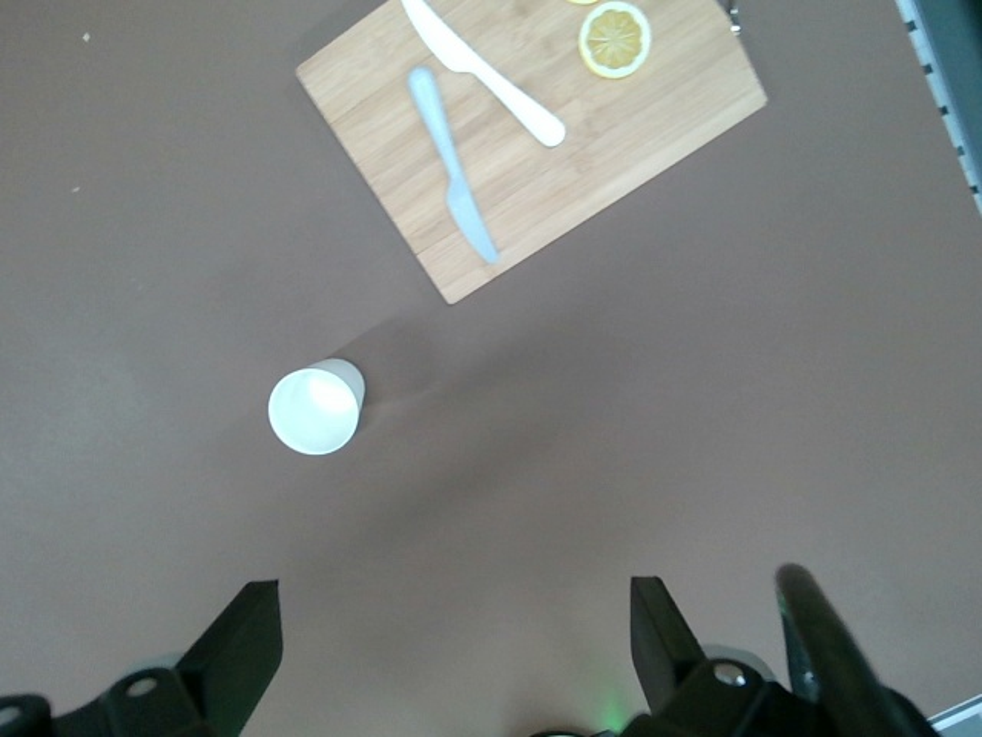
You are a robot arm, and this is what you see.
Prompt: Left or right of the claw is the cup?
Response: Left.

Prompt: Compute the distance along the gripper's forward axis from the finger tips to the cup. In m, please.
Response: 0.348 m.

